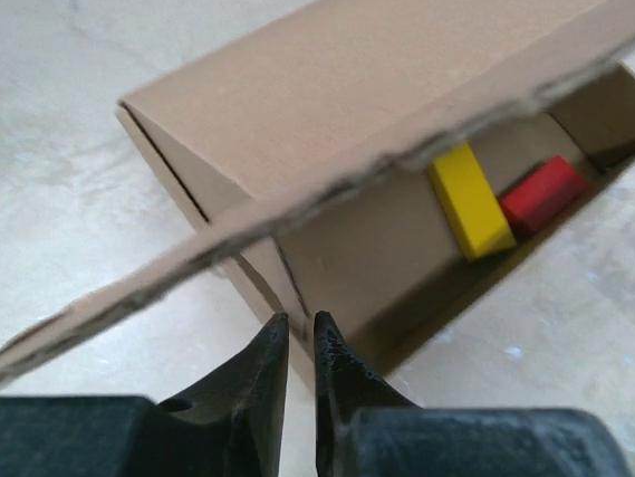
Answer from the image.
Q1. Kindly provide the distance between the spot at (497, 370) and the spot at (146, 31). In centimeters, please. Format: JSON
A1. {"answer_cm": 33.2}

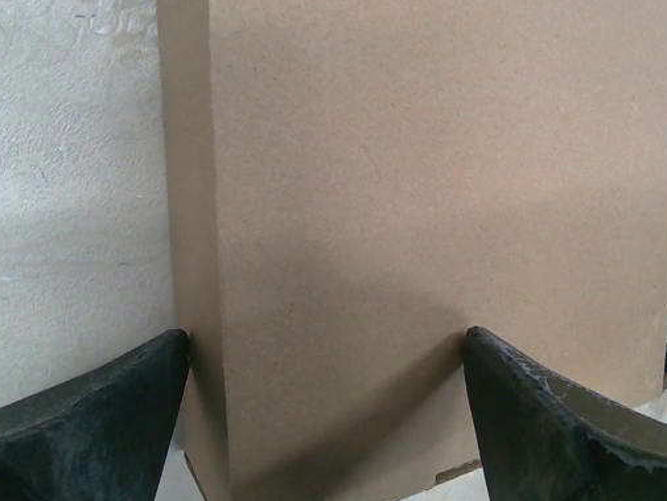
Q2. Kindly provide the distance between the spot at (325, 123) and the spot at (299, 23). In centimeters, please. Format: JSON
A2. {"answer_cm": 2.3}

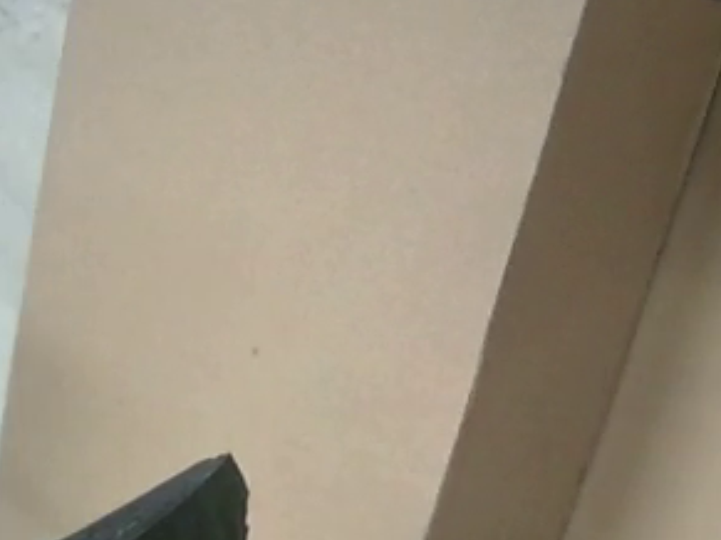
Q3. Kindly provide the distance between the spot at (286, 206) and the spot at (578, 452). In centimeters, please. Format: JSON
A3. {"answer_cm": 10.0}

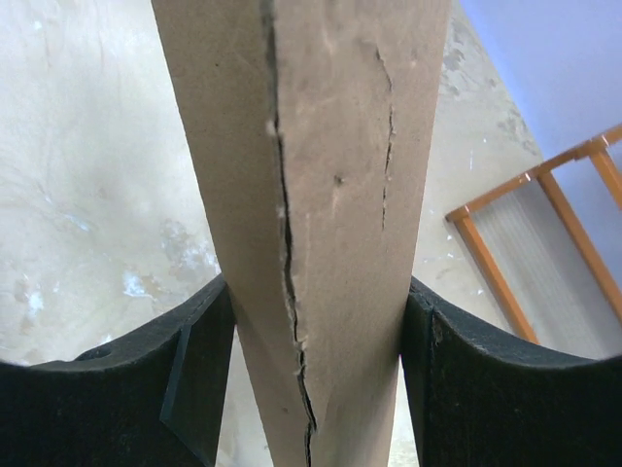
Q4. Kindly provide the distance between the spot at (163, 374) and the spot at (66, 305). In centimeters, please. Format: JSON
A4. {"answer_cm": 27.2}

